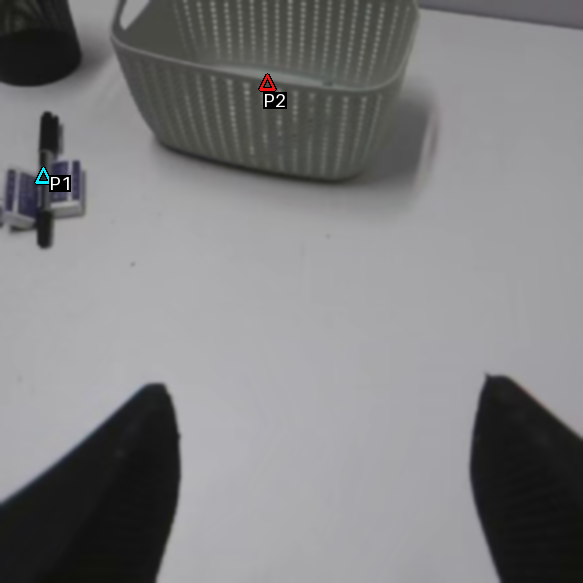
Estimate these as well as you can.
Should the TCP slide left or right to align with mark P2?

left

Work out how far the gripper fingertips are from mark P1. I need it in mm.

423

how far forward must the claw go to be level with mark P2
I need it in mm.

337

